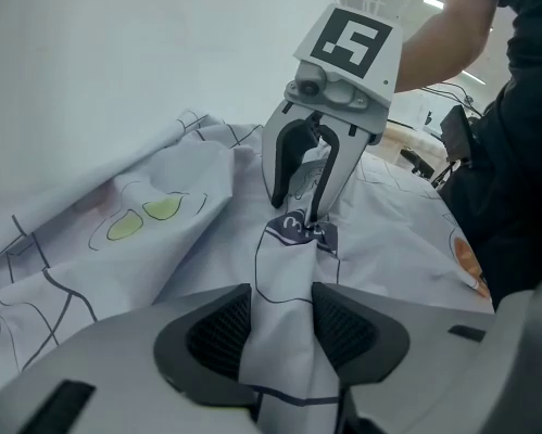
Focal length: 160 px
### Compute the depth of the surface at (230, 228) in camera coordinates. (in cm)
Close to 15 cm.

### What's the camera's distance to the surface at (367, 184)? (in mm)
That's 227 mm.

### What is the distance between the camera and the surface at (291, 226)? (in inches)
6 in from the camera.

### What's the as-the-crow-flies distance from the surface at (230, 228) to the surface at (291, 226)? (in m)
About 0.06 m apart.

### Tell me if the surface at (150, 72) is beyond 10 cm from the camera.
Yes.

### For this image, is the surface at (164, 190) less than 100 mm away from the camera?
No.

